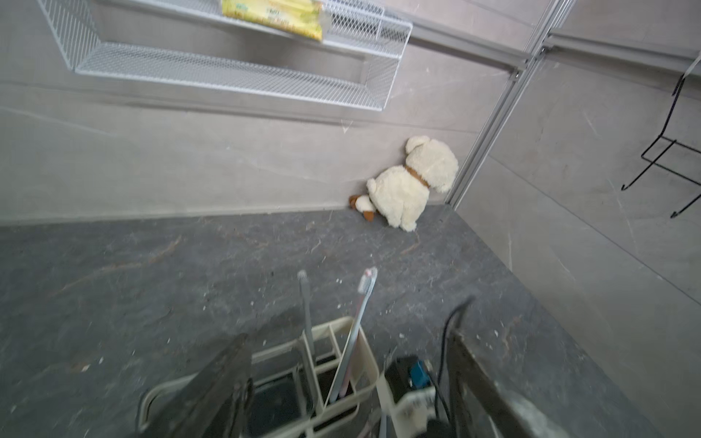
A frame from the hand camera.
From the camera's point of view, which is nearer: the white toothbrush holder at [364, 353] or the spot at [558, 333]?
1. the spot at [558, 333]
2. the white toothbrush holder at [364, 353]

2. the white toothbrush holder at [364, 353]

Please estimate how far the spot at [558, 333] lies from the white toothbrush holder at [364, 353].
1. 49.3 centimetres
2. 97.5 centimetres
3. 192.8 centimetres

1. 49.3 centimetres

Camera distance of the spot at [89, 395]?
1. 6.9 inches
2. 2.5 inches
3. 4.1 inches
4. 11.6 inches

4. 11.6 inches

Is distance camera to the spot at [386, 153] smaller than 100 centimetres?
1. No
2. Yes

2. Yes

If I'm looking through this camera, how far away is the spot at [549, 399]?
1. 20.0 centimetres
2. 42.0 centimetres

2. 42.0 centimetres

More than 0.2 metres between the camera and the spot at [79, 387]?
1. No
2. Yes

2. Yes

